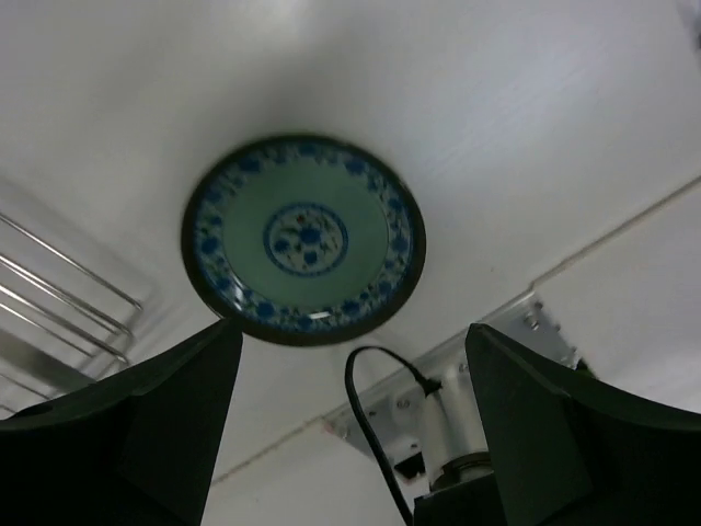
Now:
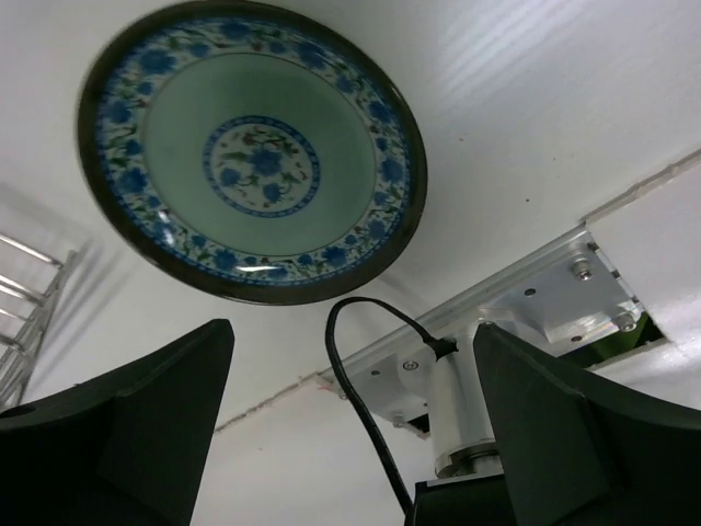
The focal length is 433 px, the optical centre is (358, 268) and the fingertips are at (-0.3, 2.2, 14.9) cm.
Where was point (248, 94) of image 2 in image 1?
[305, 188]
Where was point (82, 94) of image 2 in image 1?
[198, 185]
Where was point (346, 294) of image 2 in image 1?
[358, 340]
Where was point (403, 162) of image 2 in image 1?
[408, 239]
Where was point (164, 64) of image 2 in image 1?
[255, 167]
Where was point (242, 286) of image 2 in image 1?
[276, 332]
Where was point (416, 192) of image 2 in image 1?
[417, 256]
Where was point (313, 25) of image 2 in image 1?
[359, 151]
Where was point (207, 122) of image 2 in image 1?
[273, 206]
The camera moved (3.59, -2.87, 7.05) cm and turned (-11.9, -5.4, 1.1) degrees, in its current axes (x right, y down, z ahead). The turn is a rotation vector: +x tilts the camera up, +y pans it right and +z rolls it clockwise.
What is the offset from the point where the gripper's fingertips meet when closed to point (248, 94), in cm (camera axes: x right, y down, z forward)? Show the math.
In image 1: (305, 188)
Lens distortion: small
Without the rotation = (305, 188) rotated by (11.9, 5.4, -1.1) degrees = (342, 91)
Parallax in x = 342 - 248 = 94 px
Pixels from centre = 342 - 358 = -16 px
Depth = (focal length * move right - pixels from centre * move ahead) / parallax = (433 * 3.59 - (-16) * 7.05) / 94 = (1554.47 - (-112.8)) / 94 = 1667.27 / 94 = 17.7 cm
Right of the camera = (x - centre x) * depth / focal length = (248 - 358) * 17.7 / 433 = -4.5 cm
Down from the camera = (y - centre y) * depth / focal length = (94 - 268) * 17.7 / 433 = -7.1 cm
From the fingertips = (right, down, depth) - fingertips = (-4.5, -7.1, 17.7) - (-0.3, 2.2, 14.9) = (-4.2, -9.3, 2.8) cm
Is that point where the fingertips would close? no
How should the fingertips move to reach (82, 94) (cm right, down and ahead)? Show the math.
In image 1: (198, 185)
Lens distortion: small
Without the rotation = (198, 185) rotated by (11.9, 5.4, -1.1) degrees = (232, 94)
Parallax in x = 232 - 82 = 150 px
Pixels from centre = 232 - 358 = -126 px
Depth = (focal length * move right - pixels from centre * move ahead) / parallax = (433 * 3.59 - (-126) * 7.05) / 150 = (1554.47 - (-888.3)) / 150 = 2442.77 / 150 = 16.3 cm
Right of the camera ≈ -10.6 cm
Down from the camera ≈ -6.6 cm
From the fingertips = (right, down, depth) - fingertips = (-10.6, -6.6, 16.3) - (-0.3, 2.2, 14.9) = (-10.3, -8.8, 1.4) cm
Is that point where the fingertips would close? no
